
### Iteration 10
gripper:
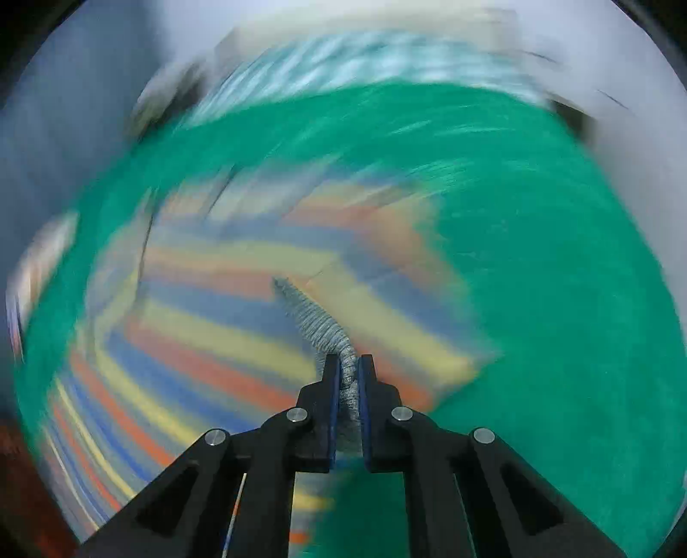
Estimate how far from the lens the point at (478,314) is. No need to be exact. Around 17 cm.

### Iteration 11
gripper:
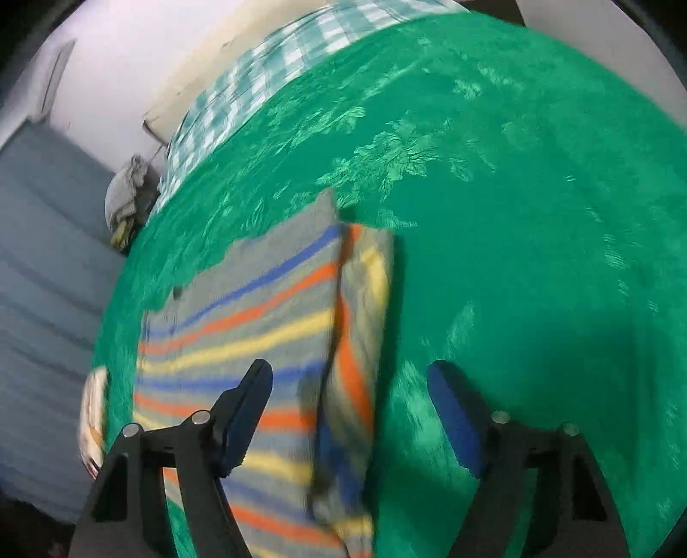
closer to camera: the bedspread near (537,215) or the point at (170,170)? The bedspread near (537,215).
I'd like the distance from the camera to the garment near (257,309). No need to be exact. Around 19 cm.
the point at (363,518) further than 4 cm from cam Yes.
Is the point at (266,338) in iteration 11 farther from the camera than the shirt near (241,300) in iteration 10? No.
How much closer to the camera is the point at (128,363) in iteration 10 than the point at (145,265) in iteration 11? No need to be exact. 39 cm.
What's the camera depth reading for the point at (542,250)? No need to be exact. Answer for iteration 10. Around 19 cm.
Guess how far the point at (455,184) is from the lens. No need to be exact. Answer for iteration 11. Around 15 cm.
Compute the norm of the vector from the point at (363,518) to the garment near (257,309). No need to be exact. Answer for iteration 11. Around 16 cm.
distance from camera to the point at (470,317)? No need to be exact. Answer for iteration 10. Around 17 cm.
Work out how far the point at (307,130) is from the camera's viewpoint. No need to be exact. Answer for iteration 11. Around 30 cm.
